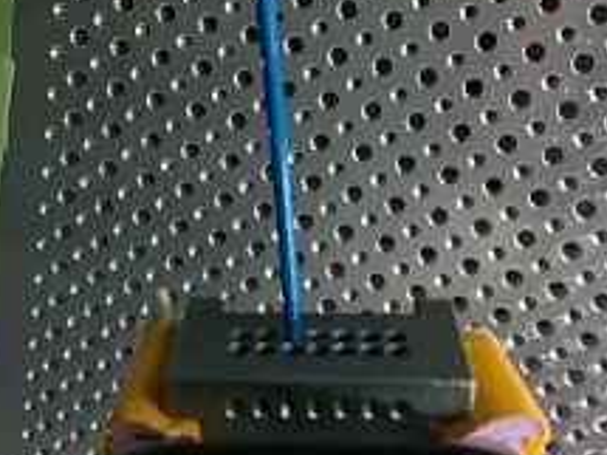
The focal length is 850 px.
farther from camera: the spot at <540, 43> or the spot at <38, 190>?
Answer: spot at <38, 190>
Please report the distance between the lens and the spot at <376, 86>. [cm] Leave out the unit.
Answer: 37.1
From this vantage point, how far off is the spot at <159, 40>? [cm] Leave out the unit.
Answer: 38.6
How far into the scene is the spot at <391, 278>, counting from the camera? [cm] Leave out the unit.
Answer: 40.2
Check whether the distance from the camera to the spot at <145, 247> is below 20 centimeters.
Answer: no
